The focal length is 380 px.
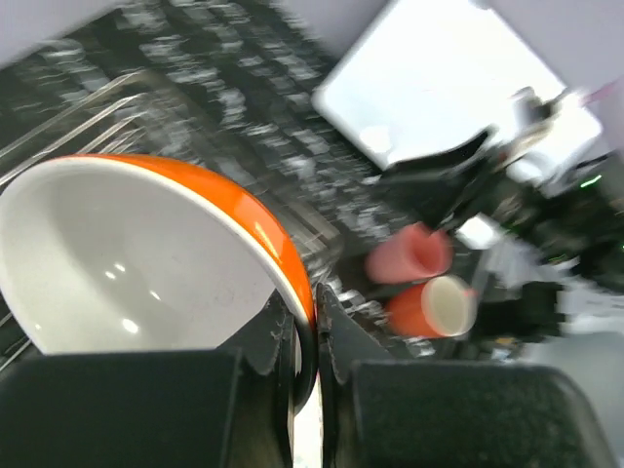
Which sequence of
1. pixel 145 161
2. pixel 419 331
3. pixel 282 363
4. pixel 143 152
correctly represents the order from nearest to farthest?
pixel 282 363, pixel 145 161, pixel 143 152, pixel 419 331

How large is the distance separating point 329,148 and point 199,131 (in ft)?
0.713

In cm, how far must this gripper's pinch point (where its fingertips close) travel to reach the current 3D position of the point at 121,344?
8.5

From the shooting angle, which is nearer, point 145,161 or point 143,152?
point 145,161

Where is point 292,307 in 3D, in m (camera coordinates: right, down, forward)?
(-0.006, 0.019, 0.106)

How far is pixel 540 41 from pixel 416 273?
439 millimetres

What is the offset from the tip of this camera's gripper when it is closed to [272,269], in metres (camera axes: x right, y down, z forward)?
(-0.009, -0.011, -0.050)

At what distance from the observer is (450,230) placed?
1.358ft

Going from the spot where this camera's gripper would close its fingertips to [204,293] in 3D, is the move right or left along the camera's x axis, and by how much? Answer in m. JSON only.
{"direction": "left", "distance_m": 0.044}

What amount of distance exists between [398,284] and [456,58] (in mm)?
387

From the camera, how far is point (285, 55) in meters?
0.667

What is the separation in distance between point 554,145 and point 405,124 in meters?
0.272

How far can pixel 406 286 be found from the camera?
62.7 centimetres

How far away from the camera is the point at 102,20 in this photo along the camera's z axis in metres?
0.524

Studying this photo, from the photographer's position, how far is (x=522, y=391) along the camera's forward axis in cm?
3.2

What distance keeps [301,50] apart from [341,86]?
13.0 cm

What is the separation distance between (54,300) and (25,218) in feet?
0.121

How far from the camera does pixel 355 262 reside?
603 millimetres

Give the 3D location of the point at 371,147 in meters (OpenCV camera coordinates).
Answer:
(0.101, -0.154, 0.653)

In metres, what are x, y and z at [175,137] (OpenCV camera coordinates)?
(-0.191, -0.138, 0.523)

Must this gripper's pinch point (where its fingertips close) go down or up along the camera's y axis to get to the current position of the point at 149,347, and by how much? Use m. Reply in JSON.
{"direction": "down", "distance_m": 0.028}

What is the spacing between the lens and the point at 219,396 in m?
0.033

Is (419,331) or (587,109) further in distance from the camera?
(587,109)

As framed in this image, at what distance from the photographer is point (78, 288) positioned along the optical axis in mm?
151

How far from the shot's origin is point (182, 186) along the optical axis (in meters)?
0.098

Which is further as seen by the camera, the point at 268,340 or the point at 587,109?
the point at 587,109

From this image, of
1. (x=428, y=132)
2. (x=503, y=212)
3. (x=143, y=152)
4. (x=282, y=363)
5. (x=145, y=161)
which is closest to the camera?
(x=282, y=363)
